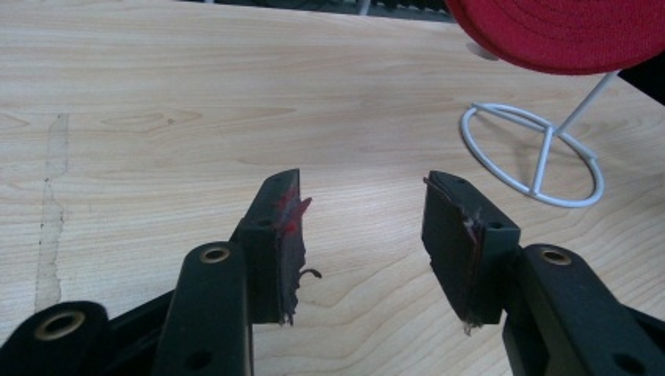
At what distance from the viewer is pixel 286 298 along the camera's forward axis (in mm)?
81

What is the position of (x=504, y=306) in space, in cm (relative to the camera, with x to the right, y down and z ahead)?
(3.9, 2.7, 7.8)

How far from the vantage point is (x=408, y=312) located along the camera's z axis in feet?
0.592

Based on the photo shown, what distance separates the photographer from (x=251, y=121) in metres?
0.256

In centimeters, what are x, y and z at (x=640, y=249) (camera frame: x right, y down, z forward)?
(23.8, 4.8, 26.2)

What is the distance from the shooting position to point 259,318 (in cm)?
7.8

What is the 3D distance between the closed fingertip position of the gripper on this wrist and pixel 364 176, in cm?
13.4

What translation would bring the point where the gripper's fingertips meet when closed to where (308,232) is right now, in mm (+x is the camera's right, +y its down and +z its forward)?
(-24, 24, 89)

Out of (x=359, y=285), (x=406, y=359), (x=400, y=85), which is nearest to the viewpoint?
(x=406, y=359)

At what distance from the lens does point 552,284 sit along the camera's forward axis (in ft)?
0.199

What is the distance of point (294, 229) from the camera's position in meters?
0.085

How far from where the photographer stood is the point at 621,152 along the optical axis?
36.5 cm

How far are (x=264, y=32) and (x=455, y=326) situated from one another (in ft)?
1.070

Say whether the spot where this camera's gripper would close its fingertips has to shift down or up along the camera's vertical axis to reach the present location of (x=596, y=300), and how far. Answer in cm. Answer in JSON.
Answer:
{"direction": "down", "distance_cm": 1.7}

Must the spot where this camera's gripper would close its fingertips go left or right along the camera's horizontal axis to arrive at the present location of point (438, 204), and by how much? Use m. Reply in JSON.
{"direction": "right", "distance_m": 0.019}

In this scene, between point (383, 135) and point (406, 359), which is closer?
point (406, 359)

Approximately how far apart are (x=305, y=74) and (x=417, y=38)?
0.211m

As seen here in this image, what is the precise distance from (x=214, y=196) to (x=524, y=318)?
173 mm

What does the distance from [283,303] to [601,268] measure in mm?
257

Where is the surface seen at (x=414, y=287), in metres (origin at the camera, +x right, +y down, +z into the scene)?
(0.046, 0.056, 0.191)

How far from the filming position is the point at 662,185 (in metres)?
0.337

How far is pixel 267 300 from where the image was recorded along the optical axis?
77 mm

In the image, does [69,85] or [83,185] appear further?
[69,85]

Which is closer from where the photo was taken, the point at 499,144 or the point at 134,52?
the point at 134,52

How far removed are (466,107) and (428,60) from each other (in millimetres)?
92

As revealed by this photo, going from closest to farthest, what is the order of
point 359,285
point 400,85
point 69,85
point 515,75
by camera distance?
point 359,285
point 69,85
point 400,85
point 515,75

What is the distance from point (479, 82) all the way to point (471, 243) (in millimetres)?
378
